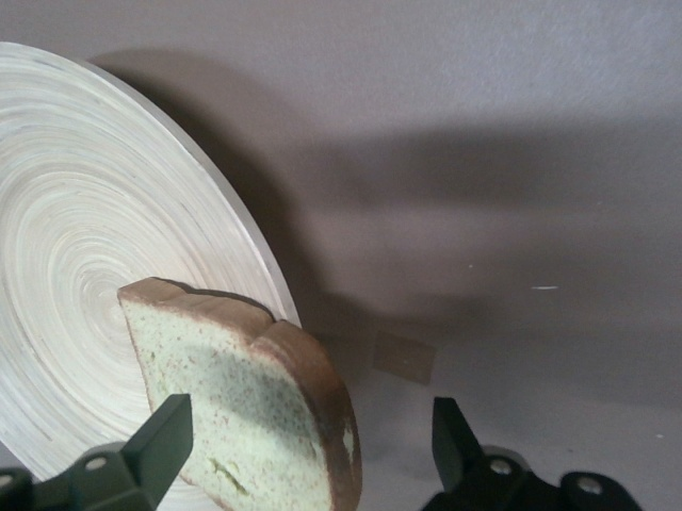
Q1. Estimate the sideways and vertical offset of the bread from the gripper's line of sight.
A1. 1.5 cm to the left / 1.6 cm down

